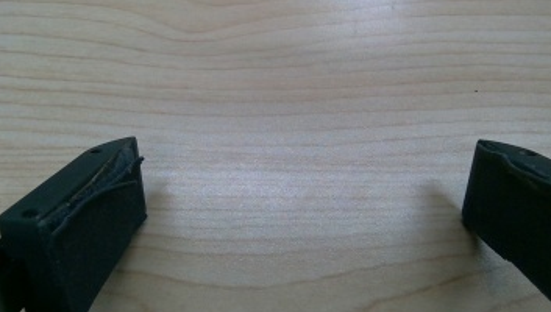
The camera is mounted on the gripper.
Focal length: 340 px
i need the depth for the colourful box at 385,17 Not in frame
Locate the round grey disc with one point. Round grey disc not visible
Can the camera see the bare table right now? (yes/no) Yes
